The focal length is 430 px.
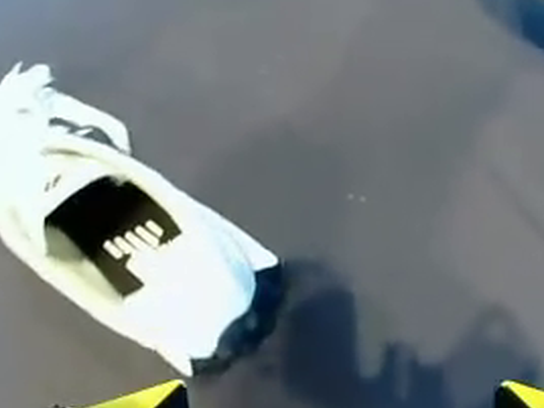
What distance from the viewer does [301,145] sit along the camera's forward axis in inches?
11.42

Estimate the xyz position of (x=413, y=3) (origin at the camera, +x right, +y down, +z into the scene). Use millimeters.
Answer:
(112, -171, 319)

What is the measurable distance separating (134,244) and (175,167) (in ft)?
0.25

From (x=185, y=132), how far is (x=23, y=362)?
212 mm

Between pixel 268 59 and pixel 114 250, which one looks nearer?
pixel 114 250

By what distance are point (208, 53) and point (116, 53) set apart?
85 millimetres

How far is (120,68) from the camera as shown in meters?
0.33

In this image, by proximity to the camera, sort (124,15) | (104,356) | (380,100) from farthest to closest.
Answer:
(124,15) → (380,100) → (104,356)

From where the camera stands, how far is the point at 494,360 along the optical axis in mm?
231

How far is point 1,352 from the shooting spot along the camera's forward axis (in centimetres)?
27.3

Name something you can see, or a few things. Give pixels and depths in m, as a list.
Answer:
- sneaker [114,246]: 0.241 m

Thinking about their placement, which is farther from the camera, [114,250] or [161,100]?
[161,100]

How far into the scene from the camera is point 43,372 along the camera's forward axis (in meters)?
0.27

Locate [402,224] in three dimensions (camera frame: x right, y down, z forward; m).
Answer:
(0.083, 0.013, 0.266)

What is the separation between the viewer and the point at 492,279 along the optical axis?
247 millimetres

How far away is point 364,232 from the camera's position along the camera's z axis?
267 millimetres

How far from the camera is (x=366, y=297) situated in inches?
10.03

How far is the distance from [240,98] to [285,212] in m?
0.09
